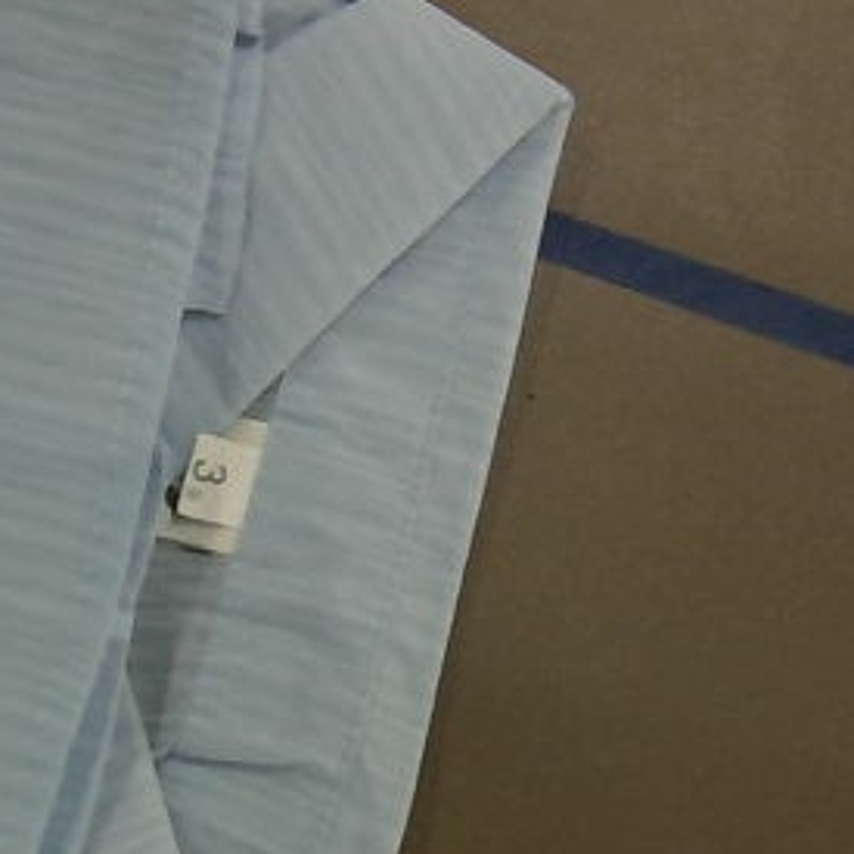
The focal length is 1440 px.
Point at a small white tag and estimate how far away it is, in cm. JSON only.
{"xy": [212, 495], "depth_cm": 25.5}
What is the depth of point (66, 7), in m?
0.263
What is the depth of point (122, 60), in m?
0.263
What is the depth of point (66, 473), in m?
0.252
